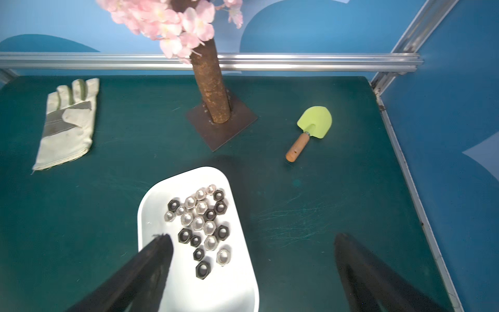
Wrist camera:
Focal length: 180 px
Q1. side-to-side offset of the grey hex nut at <222, 233> from fingertips
A1. 0.053 m to the left

Q2. Please estimate how far the grey hex nut at <222, 233> lies ahead of the gripper tips along its pointing axis.
A2. About 0.180 m

